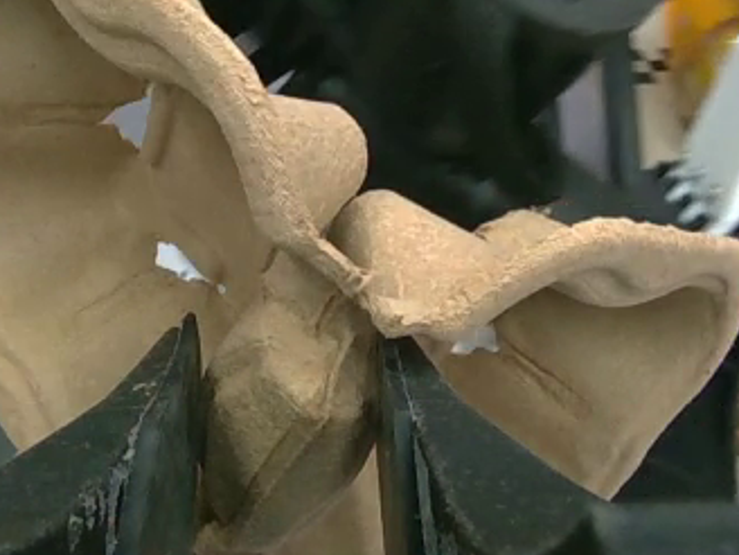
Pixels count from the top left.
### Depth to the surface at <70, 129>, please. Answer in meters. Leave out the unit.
0.167

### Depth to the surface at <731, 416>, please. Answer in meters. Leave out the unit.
0.274

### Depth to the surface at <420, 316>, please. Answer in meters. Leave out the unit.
0.117

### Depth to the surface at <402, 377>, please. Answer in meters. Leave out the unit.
0.117

